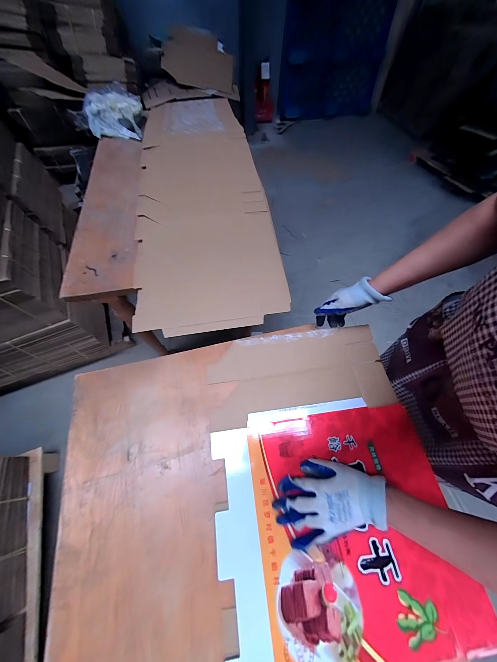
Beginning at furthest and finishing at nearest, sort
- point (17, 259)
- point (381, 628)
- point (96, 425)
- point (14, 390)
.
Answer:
point (14, 390), point (17, 259), point (96, 425), point (381, 628)

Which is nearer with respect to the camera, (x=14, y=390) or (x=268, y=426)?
(x=268, y=426)

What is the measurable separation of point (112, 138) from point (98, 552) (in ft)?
4.745

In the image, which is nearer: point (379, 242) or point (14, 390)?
point (14, 390)

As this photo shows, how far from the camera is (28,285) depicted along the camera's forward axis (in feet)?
2.785

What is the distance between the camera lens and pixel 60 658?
328 mm

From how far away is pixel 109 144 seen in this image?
3.332 feet

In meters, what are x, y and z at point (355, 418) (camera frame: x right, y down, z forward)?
(0.225, 0.185, 0.480)

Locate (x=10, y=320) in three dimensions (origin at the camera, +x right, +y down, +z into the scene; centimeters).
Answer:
(-94.7, -4.3, 90.5)

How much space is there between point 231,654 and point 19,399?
1.525m

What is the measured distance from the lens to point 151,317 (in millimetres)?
590

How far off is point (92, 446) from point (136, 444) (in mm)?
87

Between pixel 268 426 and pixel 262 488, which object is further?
pixel 268 426

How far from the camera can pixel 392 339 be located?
1.392 m

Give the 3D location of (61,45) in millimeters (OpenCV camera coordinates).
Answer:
(-1150, -1762, 1400)

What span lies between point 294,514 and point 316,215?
234.7 centimetres

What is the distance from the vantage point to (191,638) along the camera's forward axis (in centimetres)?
33.3

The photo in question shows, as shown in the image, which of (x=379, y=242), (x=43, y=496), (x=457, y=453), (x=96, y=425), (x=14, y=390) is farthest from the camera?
(x=379, y=242)

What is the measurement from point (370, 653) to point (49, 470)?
131.0 centimetres

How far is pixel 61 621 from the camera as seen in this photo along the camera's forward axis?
1.125 feet

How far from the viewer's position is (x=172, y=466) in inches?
17.39

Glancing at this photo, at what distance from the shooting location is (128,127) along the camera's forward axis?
1002mm

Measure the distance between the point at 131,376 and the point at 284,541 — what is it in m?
0.432
